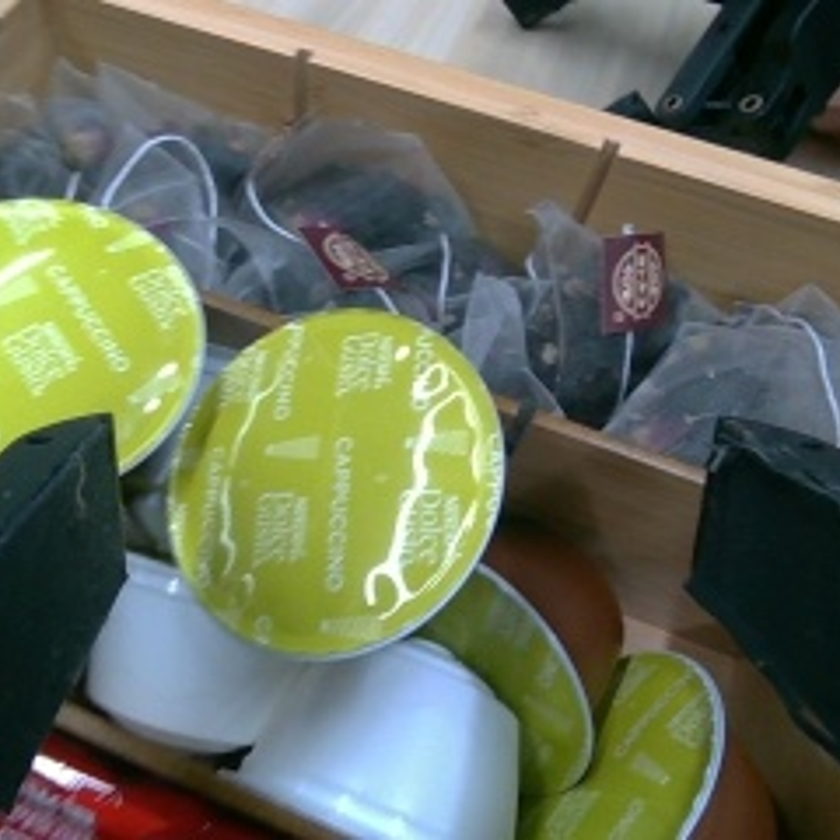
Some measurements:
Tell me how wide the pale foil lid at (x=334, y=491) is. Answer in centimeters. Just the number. 5.3
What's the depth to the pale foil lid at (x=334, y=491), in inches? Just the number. 4.4
